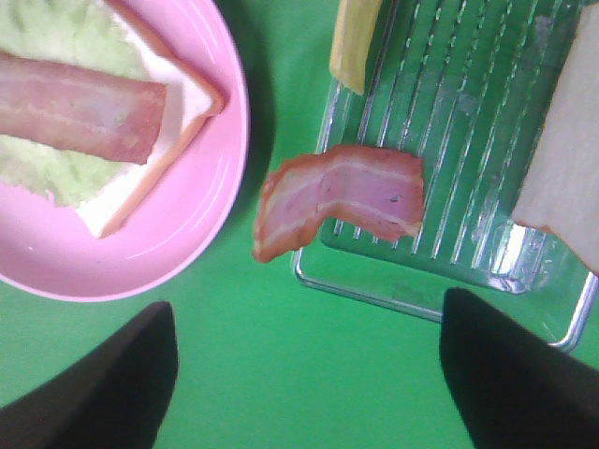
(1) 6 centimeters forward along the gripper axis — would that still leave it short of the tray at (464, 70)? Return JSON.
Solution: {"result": true}
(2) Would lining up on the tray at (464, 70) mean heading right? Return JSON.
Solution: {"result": true}
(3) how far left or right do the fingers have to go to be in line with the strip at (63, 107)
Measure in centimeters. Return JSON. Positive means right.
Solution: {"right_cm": -12.2}
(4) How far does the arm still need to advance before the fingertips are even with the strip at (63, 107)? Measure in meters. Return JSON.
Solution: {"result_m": 0.154}
